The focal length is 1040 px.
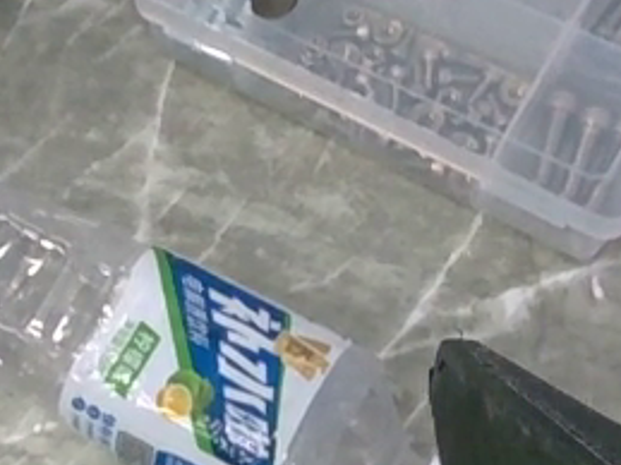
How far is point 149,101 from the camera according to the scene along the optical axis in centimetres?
42.6

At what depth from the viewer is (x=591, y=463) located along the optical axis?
10.0cm

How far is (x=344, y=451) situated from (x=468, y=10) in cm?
17.8

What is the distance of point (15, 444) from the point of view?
0.369m

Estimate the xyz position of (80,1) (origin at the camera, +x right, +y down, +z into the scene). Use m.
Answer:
(-0.101, -0.101, 0.446)

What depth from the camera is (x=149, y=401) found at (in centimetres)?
31.2

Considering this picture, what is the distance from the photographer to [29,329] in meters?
0.388

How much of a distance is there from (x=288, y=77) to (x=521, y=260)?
0.361ft

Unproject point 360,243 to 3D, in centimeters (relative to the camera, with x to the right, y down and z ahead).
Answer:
(1.8, 0.4, 40.3)

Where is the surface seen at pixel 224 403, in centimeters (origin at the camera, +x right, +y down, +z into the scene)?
(-2.7, 5.1, 31.1)

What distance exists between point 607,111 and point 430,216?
73 millimetres

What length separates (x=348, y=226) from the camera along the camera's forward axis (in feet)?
1.331

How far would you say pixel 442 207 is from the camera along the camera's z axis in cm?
41.0

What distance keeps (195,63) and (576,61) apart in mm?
145

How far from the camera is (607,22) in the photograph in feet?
1.293

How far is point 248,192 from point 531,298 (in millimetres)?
113

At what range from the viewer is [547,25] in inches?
15.53

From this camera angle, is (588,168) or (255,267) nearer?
(588,168)

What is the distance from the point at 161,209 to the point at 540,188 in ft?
0.464
